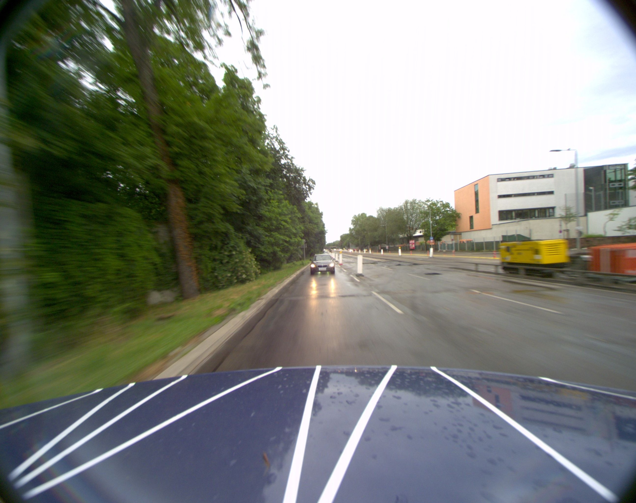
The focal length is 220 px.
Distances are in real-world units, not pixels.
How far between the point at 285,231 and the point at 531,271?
17556 millimetres

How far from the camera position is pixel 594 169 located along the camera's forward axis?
40.7m

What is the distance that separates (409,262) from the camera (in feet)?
75.9

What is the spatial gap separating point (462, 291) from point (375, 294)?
3.16 metres

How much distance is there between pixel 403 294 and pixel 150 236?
11424 millimetres

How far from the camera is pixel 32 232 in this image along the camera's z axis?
574 centimetres

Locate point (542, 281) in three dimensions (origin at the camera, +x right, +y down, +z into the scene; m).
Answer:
(9.24, 1.13, 9.26)

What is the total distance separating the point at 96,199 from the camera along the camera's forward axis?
7546mm

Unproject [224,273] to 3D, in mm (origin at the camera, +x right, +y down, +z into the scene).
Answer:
(-5710, 1158, 13410)

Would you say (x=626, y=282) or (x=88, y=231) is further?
(x=626, y=282)

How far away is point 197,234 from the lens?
460 inches

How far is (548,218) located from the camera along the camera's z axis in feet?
111

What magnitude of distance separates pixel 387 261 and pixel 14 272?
26.5 metres

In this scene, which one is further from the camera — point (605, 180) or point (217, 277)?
point (605, 180)

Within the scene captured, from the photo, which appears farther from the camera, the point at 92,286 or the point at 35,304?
the point at 92,286

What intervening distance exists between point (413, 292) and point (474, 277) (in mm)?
5247

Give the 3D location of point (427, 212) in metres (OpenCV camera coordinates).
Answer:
(26.00, -9.87, 53.68)

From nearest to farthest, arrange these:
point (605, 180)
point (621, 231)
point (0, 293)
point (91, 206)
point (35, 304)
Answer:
point (0, 293), point (35, 304), point (91, 206), point (621, 231), point (605, 180)

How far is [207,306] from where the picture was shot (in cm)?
732

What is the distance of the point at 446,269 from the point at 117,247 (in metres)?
17.5

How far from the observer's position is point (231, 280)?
13.5 m

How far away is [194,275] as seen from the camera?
11.8 meters

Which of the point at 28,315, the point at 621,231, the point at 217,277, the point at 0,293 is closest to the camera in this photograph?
the point at 0,293
